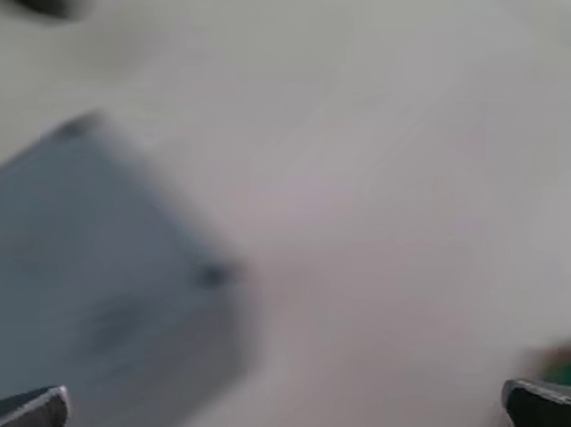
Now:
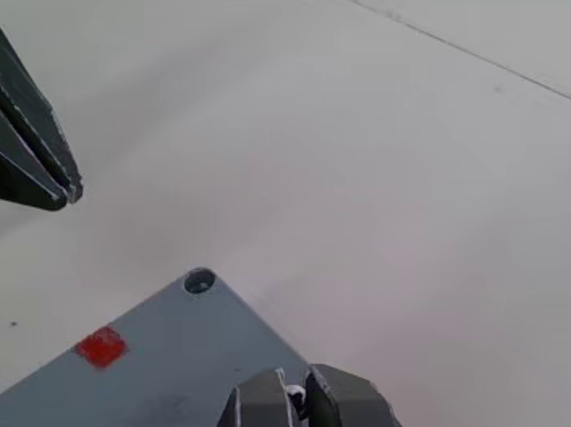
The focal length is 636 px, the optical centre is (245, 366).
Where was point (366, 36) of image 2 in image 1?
out of view
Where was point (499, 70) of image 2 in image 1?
out of view
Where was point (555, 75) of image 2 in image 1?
out of view
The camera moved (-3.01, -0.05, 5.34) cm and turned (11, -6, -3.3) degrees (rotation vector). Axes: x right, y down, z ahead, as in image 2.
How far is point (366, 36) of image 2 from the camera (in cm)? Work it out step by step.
Same point in image 1: out of view, so can't triangulate
Estimated depth ≈ 31.4 cm
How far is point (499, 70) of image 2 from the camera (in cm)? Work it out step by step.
Same point in image 1: out of view, so can't triangulate
Estimated depth ≈ 27.5 cm
